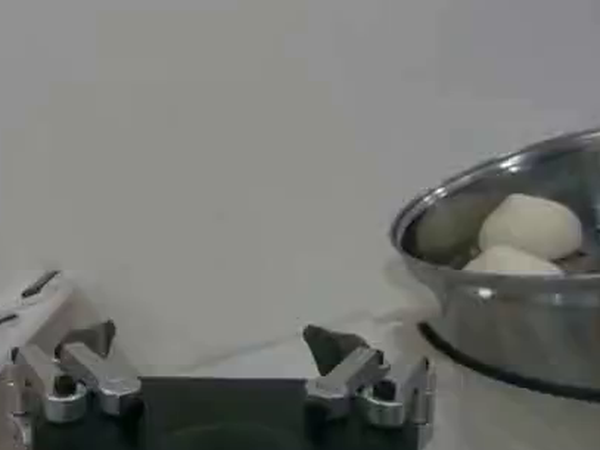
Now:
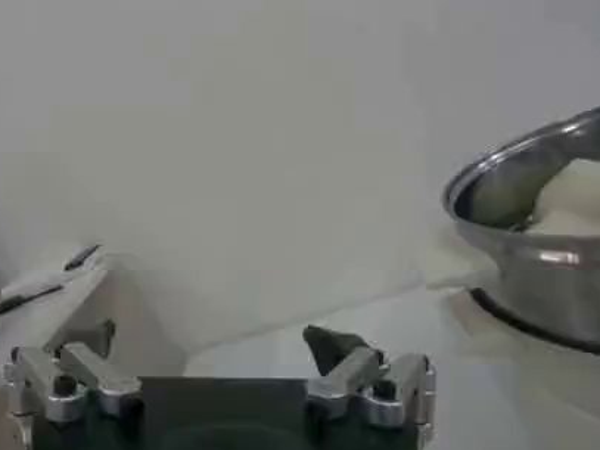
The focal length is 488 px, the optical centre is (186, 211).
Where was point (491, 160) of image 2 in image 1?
[435, 194]
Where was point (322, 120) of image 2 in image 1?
[280, 149]
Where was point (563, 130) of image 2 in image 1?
[500, 166]
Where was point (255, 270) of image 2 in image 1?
[216, 297]
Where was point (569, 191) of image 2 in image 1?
[508, 225]
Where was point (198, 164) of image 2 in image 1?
[159, 191]
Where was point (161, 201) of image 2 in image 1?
[121, 227]
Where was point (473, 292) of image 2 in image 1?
[420, 326]
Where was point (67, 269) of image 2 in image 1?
[23, 296]
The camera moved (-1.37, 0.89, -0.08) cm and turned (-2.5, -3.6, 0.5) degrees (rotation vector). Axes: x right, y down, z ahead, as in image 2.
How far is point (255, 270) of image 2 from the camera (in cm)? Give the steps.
Same point in image 1: (216, 297)
Lens distortion: small
Corrected for the turn = (216, 297) rotated by (2.5, 3.6, -0.5) degrees = (247, 275)
Disparity in x = 247 − 255 = -8 px, too small to triangulate
Depth ≈ 78.1 cm
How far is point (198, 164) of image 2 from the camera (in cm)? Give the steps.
Same point in image 1: (159, 191)
Lens distortion: small
Corrected for the turn = (159, 191) rotated by (2.5, 3.6, -0.5) degrees = (189, 170)
Disparity in x = 189 − 198 = -9 px, too small to triangulate
Depth ≈ 75.1 cm
